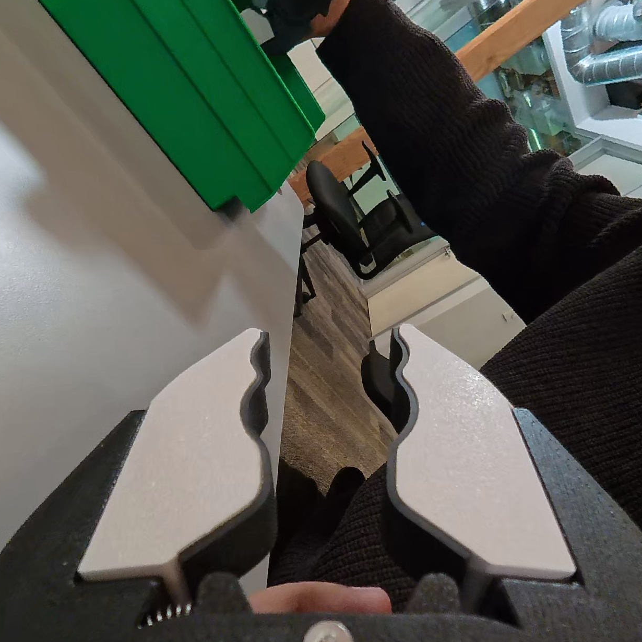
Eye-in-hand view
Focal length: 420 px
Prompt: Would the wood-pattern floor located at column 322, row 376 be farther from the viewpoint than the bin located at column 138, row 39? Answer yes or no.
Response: Yes

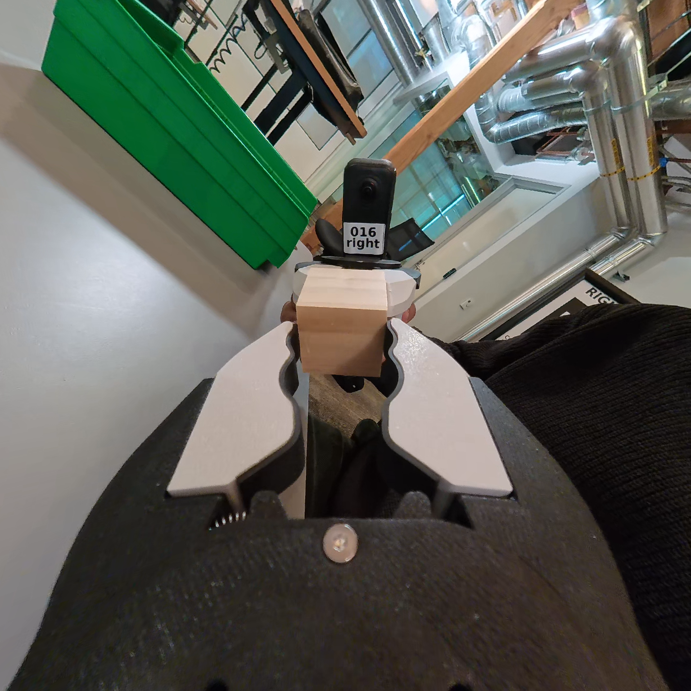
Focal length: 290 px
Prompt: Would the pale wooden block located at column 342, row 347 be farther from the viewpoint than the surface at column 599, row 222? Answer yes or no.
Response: No

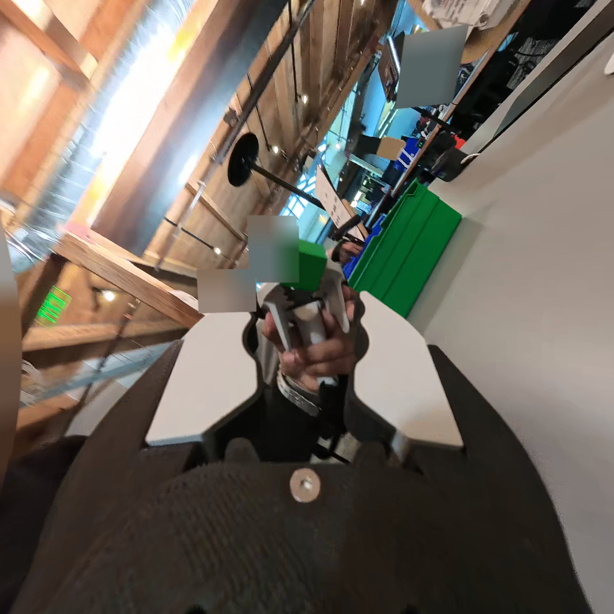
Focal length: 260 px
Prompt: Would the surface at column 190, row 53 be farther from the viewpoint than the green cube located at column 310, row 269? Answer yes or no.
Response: Yes

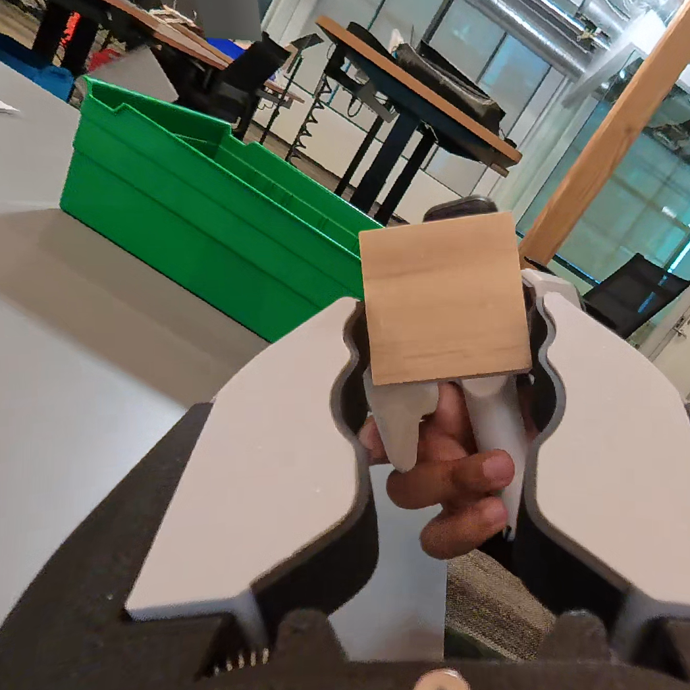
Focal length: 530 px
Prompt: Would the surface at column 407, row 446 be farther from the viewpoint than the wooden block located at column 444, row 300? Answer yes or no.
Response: Yes

